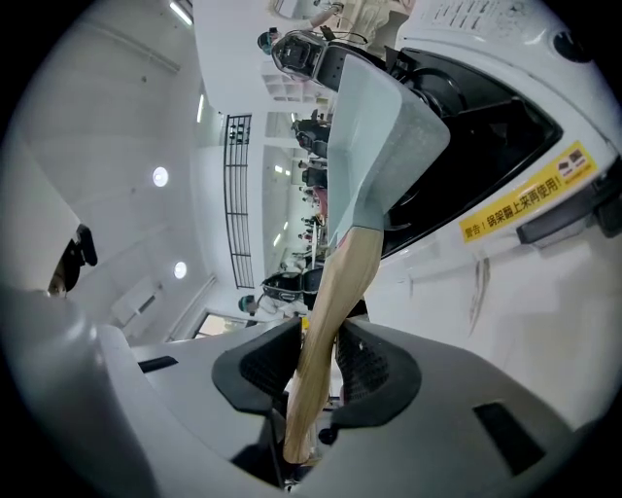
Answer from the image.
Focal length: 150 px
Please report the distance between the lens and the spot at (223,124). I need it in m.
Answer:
4.23 meters
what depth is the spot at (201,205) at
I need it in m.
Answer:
4.08 meters
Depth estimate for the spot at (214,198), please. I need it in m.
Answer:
4.03 meters
